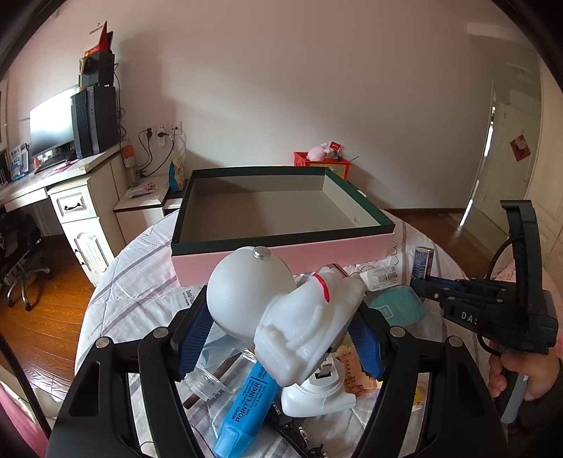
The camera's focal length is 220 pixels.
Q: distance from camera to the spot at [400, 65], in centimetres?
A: 114.2
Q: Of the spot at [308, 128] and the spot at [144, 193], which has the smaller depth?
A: spot at [144, 193]
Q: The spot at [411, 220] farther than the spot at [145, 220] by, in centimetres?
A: 100.4
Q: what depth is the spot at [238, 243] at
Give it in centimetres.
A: 21.8
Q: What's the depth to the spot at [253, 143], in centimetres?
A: 130.2
